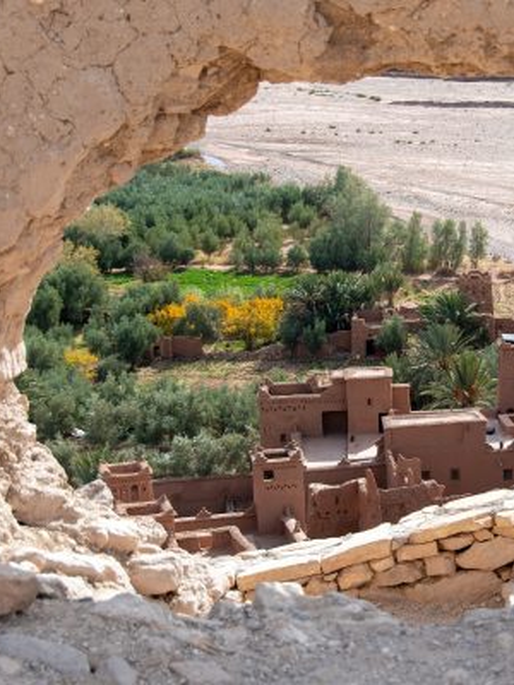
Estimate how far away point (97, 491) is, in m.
6.256
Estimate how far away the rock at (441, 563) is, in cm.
659.4
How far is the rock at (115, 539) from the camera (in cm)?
552.3
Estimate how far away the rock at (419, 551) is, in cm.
662.1
